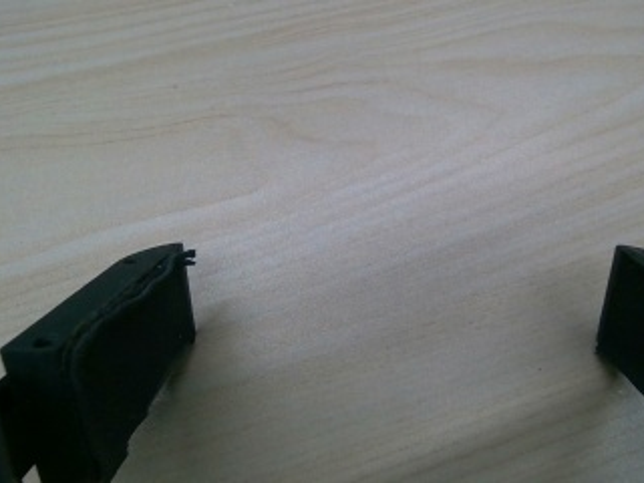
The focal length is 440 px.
Query: So how far away from us is point x=127, y=196 in this picture?
A. 119 mm B. 74 mm
Result: A.
Query: So how far away from us is point x=604, y=141 in this picture?
A. 456 mm B. 901 mm C. 116 mm D. 230 mm
Result: C.
Query: So how far away from us is point x=399, y=170 in this picture?
A. 170 mm B. 117 mm
Result: B.
Query: So how far away from us is point x=318, y=204 in this picture?
A. 81 mm B. 224 mm C. 114 mm D. 159 mm
Result: C.
Query: So how far away from us is point x=155, y=304 in this picture?
A. 76 mm B. 46 mm
Result: A.
Query: So how far away from us is point x=71, y=141 in this picture?
A. 51 mm B. 203 mm C. 81 mm D. 128 mm
Result: D.
